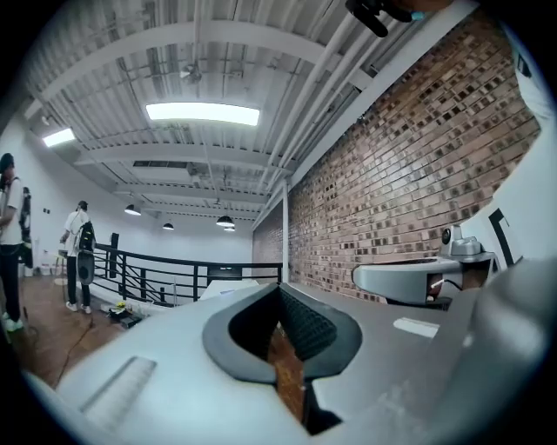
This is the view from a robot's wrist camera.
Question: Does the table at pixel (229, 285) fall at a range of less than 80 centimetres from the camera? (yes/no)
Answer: no

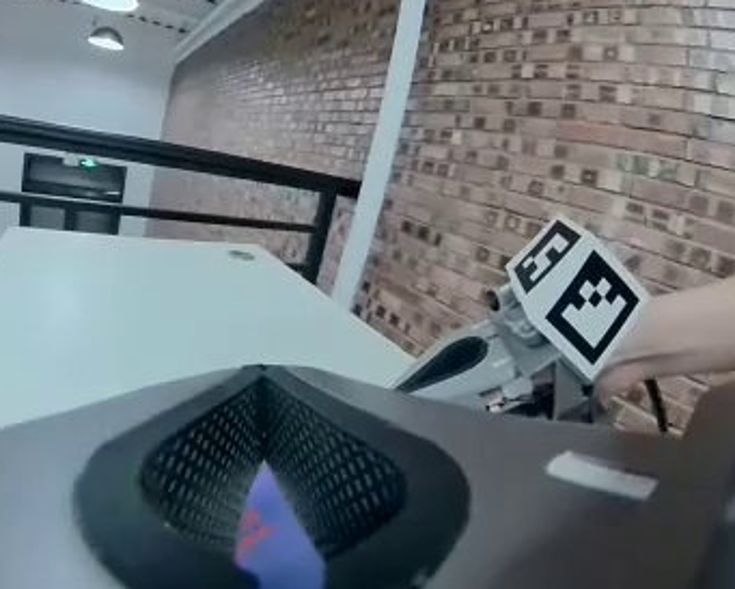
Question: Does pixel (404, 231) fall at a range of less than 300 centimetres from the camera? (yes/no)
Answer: yes

